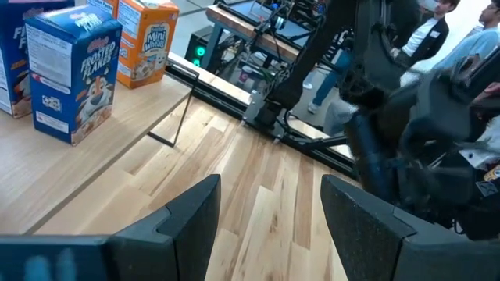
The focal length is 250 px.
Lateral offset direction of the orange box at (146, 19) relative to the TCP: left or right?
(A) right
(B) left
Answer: B
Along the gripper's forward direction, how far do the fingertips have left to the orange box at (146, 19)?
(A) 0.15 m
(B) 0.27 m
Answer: B
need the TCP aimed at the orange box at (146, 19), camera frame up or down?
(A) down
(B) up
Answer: B
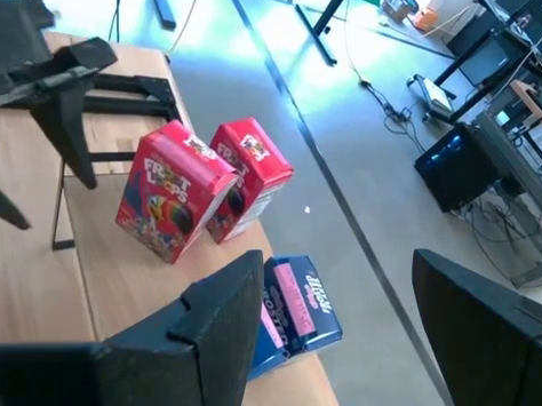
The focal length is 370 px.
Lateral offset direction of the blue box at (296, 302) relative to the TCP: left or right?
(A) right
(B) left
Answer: B
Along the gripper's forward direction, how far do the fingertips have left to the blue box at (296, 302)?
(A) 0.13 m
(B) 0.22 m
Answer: A
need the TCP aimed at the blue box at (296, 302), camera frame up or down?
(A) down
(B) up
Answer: A
